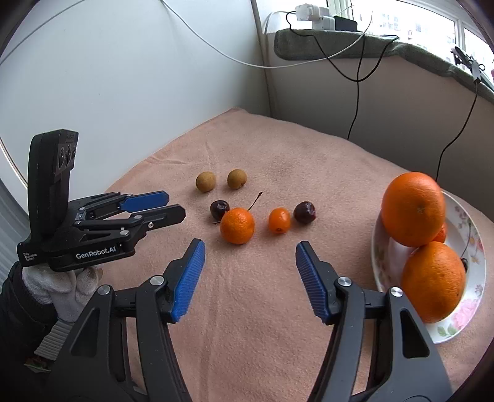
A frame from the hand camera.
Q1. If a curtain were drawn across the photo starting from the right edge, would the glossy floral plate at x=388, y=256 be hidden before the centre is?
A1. yes

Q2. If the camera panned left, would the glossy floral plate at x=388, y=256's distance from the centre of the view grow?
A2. yes

